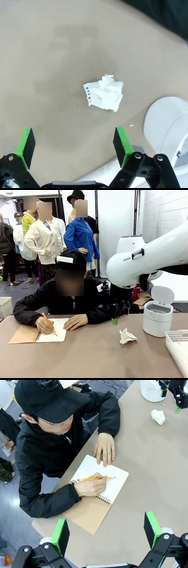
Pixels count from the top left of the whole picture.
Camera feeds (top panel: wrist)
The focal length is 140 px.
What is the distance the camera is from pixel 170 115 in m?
0.255

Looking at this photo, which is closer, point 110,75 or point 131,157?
point 131,157

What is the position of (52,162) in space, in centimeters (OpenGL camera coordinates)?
(-10.8, -18.2, -33.5)

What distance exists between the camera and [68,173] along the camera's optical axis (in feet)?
1.163

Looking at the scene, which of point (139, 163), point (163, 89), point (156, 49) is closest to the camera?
point (139, 163)

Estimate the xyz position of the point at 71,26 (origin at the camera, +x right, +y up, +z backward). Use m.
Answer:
(-0.041, 0.129, -0.246)

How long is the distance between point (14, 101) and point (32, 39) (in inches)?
5.37

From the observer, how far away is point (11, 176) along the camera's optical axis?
0.259ft

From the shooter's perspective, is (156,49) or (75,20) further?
(156,49)

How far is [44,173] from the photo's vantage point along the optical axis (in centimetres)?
34.5

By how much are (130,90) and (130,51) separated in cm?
8.4

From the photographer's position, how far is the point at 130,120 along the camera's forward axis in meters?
0.325

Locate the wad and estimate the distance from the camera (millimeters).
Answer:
(104,92), 263 millimeters

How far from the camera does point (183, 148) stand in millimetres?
294

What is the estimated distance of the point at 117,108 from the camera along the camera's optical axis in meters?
0.292

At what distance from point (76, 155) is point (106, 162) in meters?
0.089

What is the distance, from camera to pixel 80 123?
12.16 inches

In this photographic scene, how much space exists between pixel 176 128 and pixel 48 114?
10.05 inches
